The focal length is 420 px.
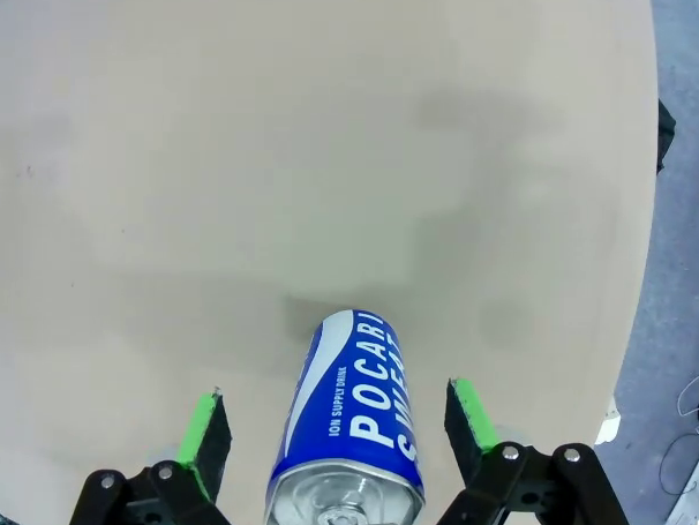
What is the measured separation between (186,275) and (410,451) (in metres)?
0.167

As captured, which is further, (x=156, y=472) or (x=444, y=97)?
(x=444, y=97)

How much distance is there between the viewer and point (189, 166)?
0.715ft

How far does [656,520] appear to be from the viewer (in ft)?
4.470

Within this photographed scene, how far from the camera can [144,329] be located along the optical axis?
24.1 centimetres

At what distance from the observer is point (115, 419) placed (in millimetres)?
258

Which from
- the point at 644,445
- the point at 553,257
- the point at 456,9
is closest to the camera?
the point at 456,9

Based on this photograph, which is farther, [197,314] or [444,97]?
[197,314]

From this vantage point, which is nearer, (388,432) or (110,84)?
(388,432)

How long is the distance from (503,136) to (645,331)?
4.375 feet

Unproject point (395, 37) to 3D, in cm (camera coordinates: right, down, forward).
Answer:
(2.4, -12.1, 20.0)

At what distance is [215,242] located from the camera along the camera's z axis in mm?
227

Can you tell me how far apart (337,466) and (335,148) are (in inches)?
6.26

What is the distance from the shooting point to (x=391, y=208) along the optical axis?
220 mm

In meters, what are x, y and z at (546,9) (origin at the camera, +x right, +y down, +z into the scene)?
(0.114, -0.147, 0.191)

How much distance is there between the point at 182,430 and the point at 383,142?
0.228 m

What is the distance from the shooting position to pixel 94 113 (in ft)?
0.694

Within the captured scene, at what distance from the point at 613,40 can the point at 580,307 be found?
16.9 cm

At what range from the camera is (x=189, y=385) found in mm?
248

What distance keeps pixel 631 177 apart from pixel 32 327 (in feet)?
1.389

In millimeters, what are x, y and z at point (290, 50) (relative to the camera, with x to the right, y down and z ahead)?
(-32, -115, 203)

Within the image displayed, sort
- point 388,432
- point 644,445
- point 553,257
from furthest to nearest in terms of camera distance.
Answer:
point 644,445
point 553,257
point 388,432

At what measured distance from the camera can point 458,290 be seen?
228 mm
